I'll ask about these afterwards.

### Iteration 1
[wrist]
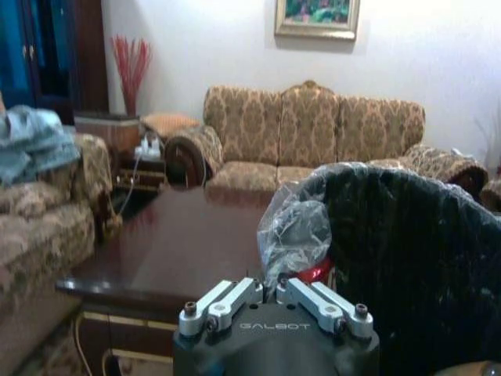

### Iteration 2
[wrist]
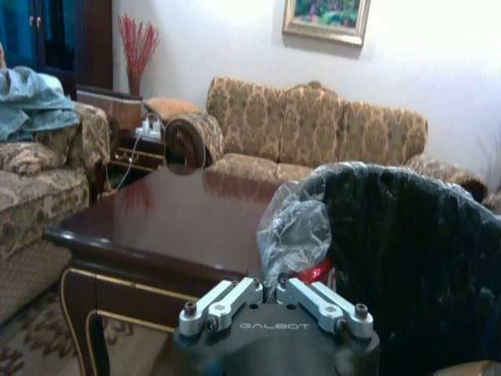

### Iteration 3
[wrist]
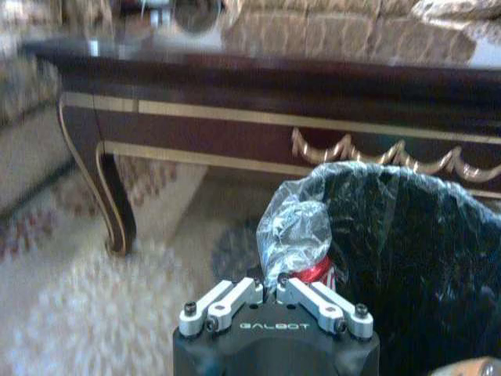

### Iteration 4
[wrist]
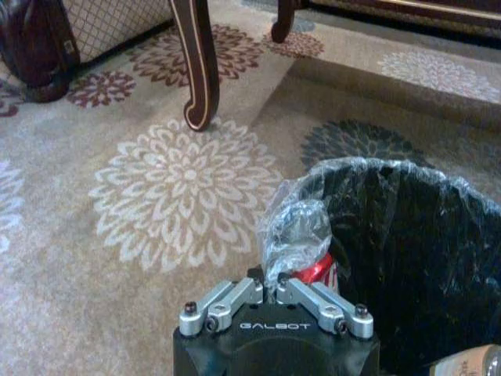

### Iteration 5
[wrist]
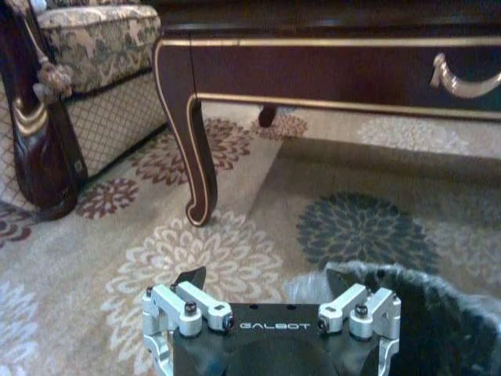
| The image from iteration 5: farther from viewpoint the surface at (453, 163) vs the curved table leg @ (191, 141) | The surface at (453, 163) |
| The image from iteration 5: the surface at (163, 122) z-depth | 135 cm |
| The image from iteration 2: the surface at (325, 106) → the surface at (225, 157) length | 97 cm |
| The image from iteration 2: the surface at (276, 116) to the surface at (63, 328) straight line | 188 cm |
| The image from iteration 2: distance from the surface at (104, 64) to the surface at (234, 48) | 133 cm |
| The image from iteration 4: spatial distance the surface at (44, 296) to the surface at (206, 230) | 30 cm |
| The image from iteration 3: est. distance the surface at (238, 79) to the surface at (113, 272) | 65 cm |
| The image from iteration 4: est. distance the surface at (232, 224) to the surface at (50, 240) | 38 cm |
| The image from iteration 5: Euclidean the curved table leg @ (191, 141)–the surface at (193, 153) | 3 cm |
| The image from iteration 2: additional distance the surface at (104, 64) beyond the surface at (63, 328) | 146 cm |
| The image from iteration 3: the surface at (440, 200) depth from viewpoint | 26 cm |
